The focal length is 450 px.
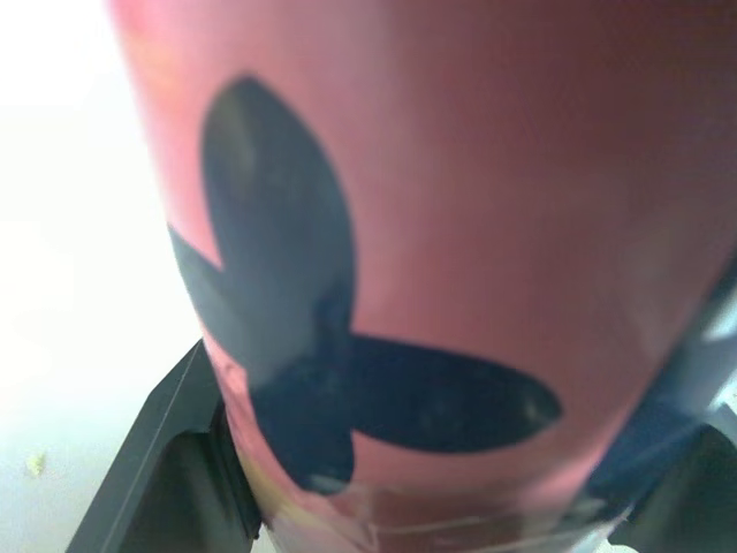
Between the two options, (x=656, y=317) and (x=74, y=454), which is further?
(x=74, y=454)

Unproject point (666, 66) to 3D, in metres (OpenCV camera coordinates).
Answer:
(0.023, -0.016, 0.035)

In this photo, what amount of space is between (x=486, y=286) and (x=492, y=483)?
0.03 meters

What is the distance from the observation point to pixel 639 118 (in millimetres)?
37

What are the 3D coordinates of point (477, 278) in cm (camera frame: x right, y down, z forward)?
(1.0, 0.0, 4.2)

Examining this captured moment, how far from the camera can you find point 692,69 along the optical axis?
3.5 cm

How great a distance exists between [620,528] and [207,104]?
83mm

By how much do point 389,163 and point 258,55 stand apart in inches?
0.56

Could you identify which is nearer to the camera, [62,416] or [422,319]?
[422,319]

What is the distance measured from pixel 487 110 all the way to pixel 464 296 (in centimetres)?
1.7

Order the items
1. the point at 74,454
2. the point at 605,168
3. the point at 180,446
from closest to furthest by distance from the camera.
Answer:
the point at 605,168
the point at 180,446
the point at 74,454

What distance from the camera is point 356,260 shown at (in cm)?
4.4

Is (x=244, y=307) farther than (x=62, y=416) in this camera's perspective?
No

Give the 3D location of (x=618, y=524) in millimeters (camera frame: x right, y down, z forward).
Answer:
(39, 39, 70)

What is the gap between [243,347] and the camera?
5.5 cm

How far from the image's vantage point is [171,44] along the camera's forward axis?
0.04 metres

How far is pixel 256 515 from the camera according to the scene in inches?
2.82

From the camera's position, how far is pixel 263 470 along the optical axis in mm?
62

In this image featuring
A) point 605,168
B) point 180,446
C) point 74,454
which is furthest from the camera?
point 74,454

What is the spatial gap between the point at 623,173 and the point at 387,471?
0.04 meters

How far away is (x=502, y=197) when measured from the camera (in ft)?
0.13

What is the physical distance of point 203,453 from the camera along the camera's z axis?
6.2cm
